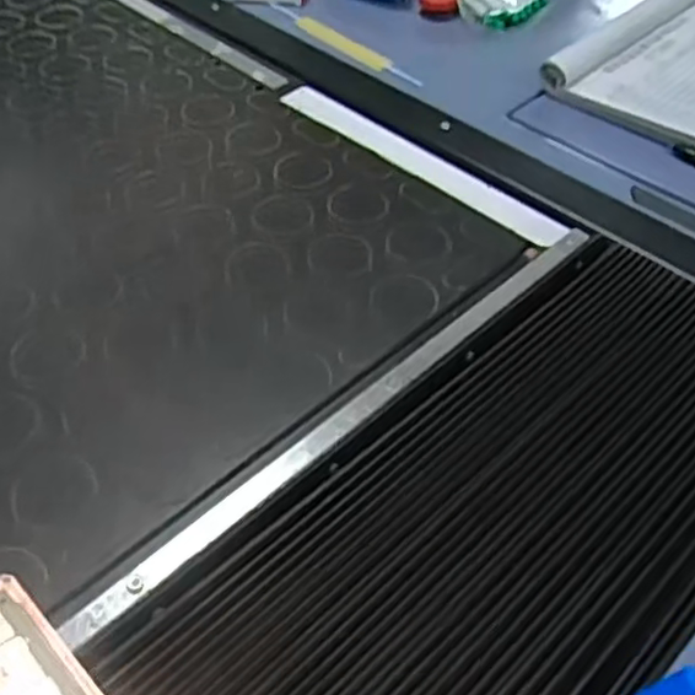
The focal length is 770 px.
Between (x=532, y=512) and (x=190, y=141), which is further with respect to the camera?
(x=190, y=141)

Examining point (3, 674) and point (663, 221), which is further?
point (663, 221)

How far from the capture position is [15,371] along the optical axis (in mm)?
427

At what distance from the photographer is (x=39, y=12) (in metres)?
0.709

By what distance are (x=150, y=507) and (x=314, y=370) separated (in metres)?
0.118

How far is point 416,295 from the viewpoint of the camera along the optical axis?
18.50 inches

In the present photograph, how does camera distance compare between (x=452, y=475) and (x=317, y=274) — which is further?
(x=317, y=274)

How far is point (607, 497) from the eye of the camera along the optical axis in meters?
0.372

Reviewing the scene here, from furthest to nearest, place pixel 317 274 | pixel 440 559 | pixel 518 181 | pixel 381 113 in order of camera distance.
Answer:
pixel 381 113 → pixel 518 181 → pixel 317 274 → pixel 440 559

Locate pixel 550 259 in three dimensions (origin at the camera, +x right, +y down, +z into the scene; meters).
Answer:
(0.127, -0.055, 0.487)

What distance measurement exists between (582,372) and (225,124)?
1.092 ft

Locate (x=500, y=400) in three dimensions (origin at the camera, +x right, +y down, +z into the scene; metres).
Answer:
(0.081, 0.028, 0.410)

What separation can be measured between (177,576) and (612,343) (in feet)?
0.876

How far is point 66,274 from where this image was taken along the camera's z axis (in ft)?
1.569

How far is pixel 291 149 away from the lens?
0.570 m

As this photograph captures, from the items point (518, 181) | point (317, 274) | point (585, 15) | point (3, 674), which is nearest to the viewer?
point (3, 674)

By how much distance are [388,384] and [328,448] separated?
0.053 metres

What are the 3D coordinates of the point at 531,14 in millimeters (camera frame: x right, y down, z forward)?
(171, -311, 731)

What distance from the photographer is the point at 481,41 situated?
70.9cm

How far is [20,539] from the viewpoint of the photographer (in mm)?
360

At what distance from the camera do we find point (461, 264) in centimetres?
48.7

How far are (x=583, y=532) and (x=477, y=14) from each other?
55.3cm

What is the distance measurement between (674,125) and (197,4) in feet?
1.423
